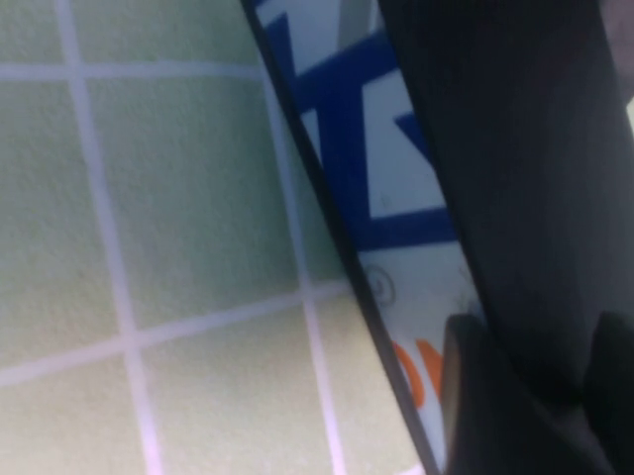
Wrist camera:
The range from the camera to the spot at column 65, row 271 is 10.3 cm.
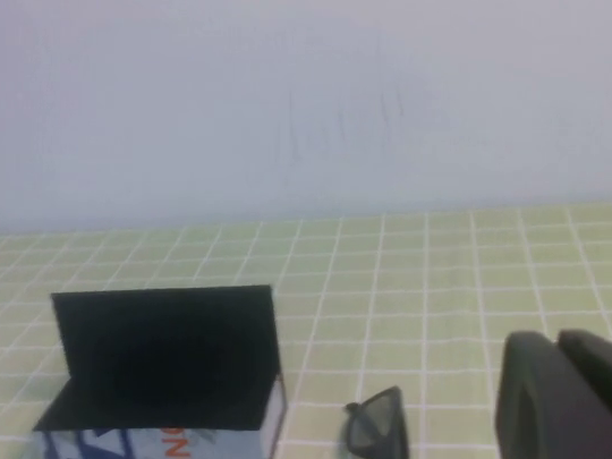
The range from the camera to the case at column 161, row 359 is 48.8 cm.
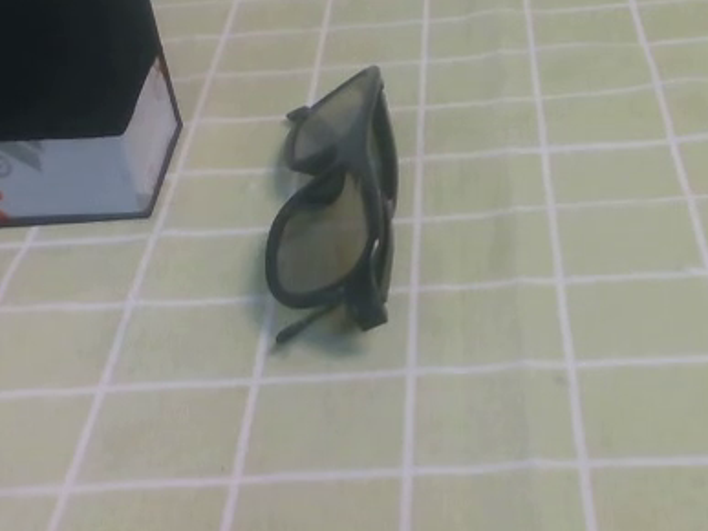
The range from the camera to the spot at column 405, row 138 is 43.5 cm.
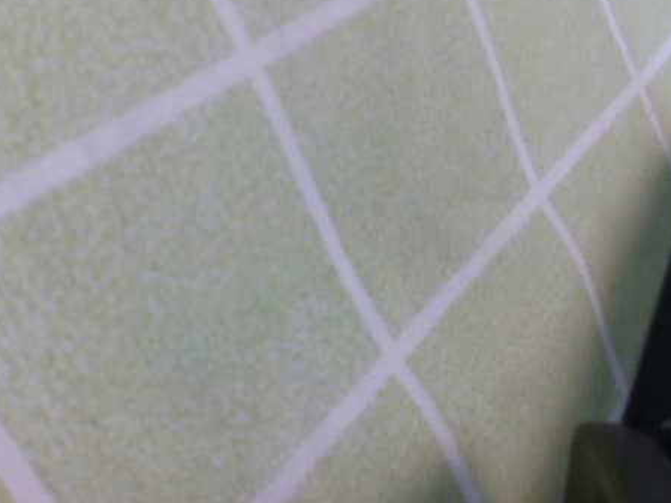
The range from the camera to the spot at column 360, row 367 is 10.5 cm.
